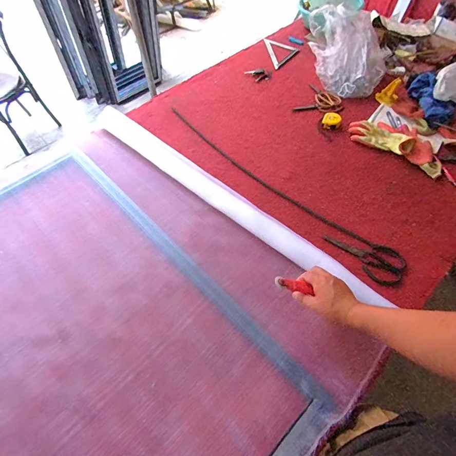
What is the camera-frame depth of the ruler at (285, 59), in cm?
149.1
